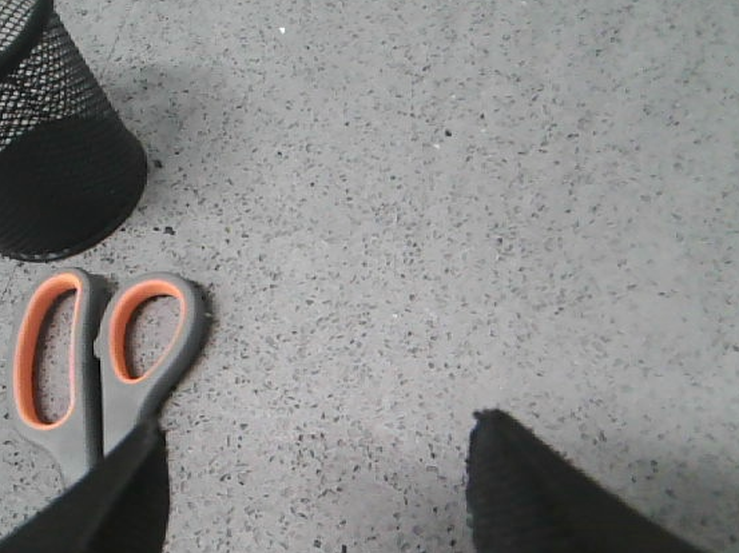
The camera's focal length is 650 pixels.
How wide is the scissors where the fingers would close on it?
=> about 7.9 centimeters
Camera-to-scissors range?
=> about 24.0 centimeters
